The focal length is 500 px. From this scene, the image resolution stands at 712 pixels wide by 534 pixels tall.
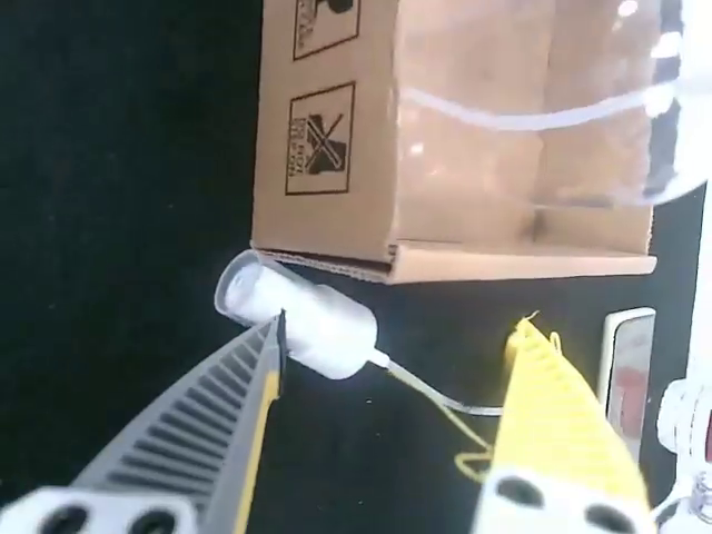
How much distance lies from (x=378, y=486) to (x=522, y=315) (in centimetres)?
11.0

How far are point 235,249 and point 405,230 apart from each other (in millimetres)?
68

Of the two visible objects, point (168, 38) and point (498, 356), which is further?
point (498, 356)

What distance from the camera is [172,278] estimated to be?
0.435 feet

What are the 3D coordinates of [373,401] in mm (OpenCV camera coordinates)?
(11, 51, 183)

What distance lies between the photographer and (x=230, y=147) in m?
0.142

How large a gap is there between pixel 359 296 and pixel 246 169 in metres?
0.060

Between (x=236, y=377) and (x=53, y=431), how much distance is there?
0.155 ft

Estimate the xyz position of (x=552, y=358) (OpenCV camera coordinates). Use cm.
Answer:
(4.6, 2.2, 11.1)

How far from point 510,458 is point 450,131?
143 millimetres

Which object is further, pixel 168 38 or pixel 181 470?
pixel 168 38

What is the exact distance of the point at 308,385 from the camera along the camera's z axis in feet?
0.539

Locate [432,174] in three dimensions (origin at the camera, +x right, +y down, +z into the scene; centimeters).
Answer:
(3.5, -3.3, 19.4)

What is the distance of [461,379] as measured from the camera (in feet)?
0.713

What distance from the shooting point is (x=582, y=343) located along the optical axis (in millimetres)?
289

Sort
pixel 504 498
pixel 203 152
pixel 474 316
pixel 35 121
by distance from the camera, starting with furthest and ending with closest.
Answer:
pixel 474 316 > pixel 203 152 > pixel 35 121 > pixel 504 498

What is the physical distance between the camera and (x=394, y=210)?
100 millimetres

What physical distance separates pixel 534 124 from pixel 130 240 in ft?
0.625

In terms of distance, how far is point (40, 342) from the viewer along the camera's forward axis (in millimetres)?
114

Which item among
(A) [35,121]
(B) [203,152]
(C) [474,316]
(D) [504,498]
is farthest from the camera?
(C) [474,316]

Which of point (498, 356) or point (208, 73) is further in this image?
point (498, 356)

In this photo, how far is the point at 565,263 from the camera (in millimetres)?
156

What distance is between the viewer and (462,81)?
0.662 feet
